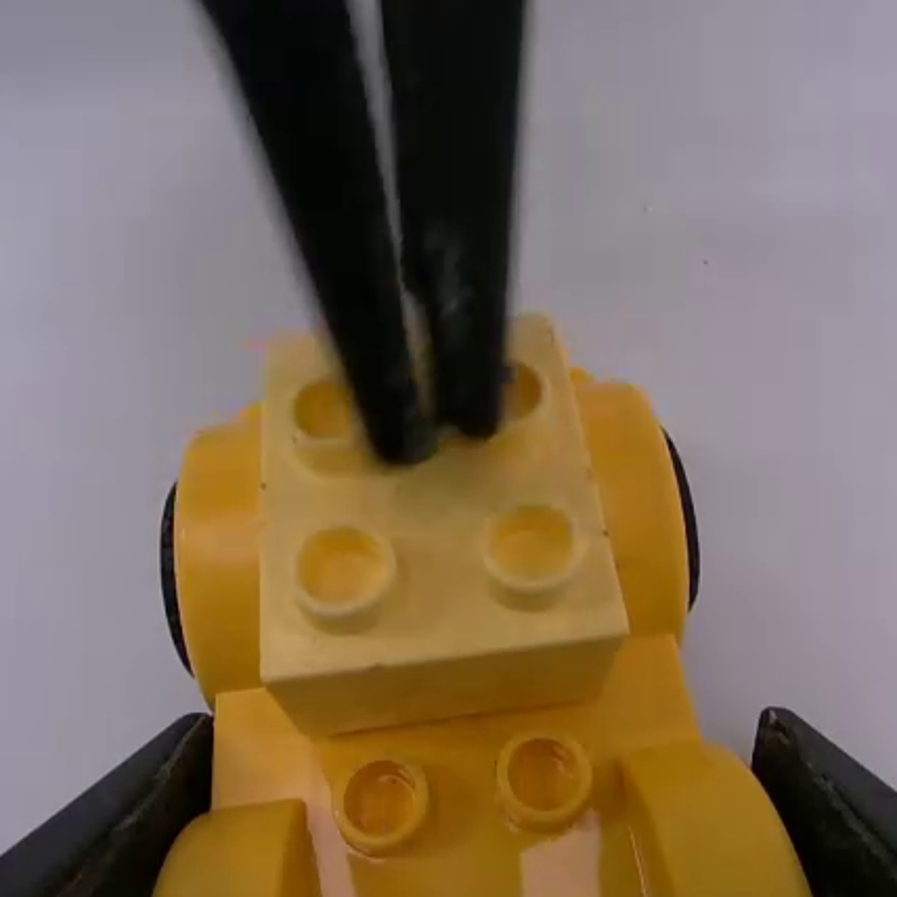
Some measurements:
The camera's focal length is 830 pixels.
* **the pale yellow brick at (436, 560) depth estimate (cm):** 7
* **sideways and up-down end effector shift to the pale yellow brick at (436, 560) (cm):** left 1 / up 3
